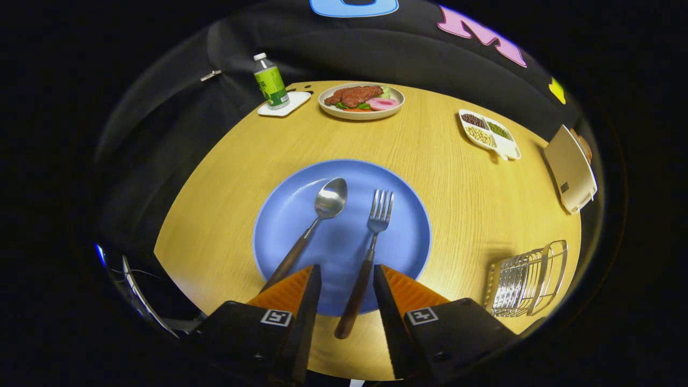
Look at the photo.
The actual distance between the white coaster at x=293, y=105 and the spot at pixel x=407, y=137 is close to 32 centimeters.
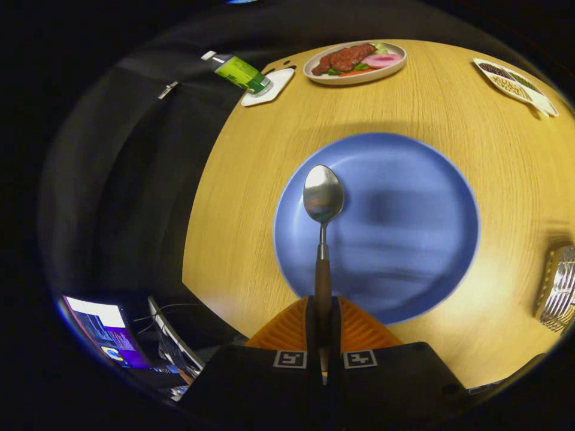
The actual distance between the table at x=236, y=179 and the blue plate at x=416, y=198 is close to 29 centimeters.
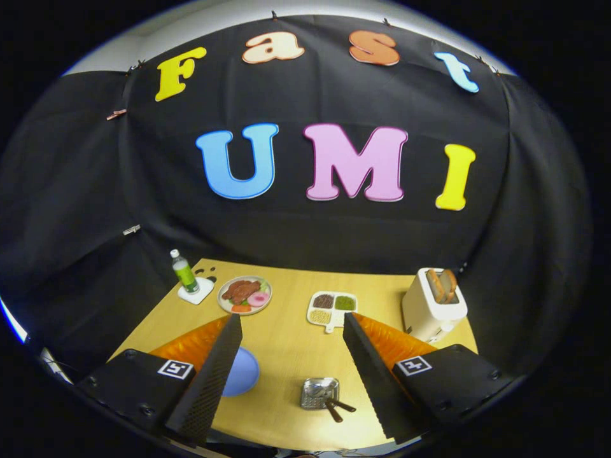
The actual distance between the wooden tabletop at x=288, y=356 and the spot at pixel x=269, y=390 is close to 13 centimeters.
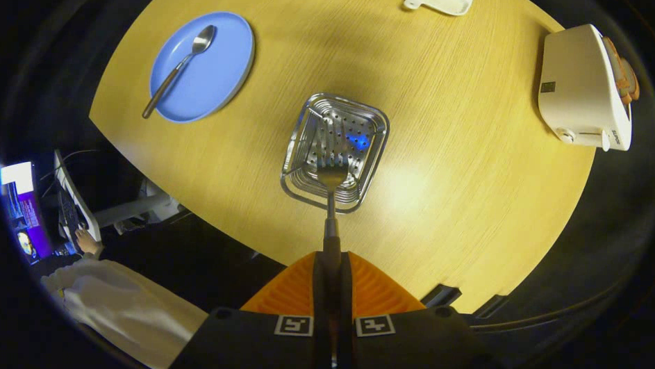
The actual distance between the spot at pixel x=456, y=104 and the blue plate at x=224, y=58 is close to 34 centimeters.
